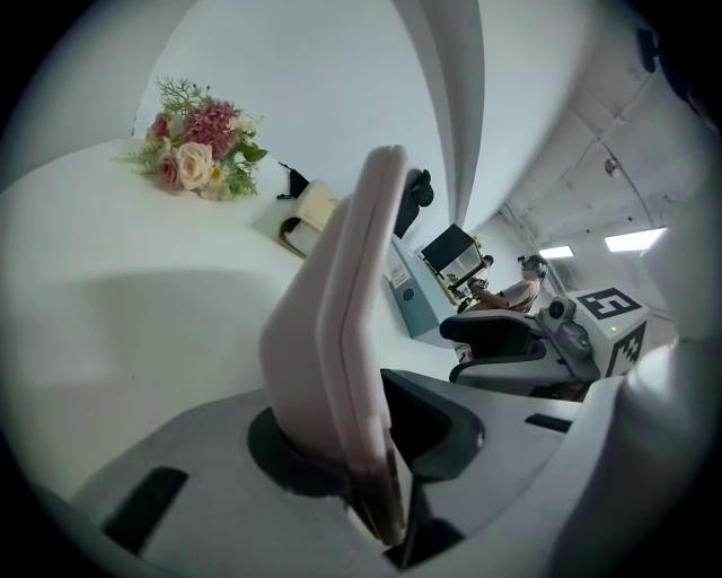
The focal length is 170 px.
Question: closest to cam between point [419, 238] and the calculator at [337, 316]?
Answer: the calculator at [337, 316]

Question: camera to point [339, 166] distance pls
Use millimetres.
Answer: 622 mm

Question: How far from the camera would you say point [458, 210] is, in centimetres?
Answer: 204.5 cm

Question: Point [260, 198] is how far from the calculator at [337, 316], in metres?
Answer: 0.255 m

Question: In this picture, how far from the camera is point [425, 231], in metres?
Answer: 2.191 m

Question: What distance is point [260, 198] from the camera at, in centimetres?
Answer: 21.5 cm

